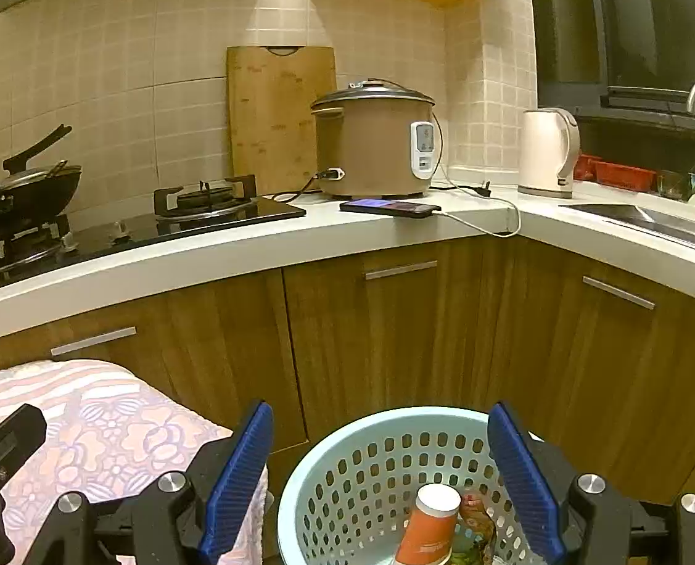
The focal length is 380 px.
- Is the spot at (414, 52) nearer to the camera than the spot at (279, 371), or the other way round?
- the spot at (279, 371)
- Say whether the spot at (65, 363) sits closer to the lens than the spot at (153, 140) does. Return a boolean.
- true
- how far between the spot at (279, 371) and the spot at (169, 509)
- 54.3 cm
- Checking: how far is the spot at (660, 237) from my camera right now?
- 47.4 cm
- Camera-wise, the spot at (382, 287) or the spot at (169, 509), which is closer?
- the spot at (169, 509)
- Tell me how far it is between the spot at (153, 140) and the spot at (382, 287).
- 74.9 cm
